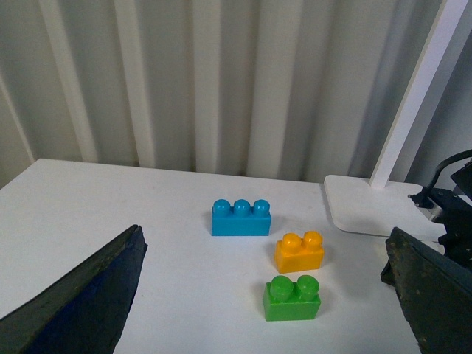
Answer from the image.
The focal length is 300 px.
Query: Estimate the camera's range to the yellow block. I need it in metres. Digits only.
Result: 0.420
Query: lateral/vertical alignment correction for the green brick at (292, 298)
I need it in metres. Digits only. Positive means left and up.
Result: -0.059, -0.236
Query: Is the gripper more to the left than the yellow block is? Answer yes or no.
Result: Yes
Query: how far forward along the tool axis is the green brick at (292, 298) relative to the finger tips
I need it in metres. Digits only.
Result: 0.160
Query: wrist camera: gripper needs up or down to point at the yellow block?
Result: down
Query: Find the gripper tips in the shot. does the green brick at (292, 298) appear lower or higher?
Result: Lower
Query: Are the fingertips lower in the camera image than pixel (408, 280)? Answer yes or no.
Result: No
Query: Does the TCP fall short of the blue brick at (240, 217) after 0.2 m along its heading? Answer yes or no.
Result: Yes
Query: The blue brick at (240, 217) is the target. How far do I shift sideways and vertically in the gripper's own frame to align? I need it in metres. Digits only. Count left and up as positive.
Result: 0.002, -0.222
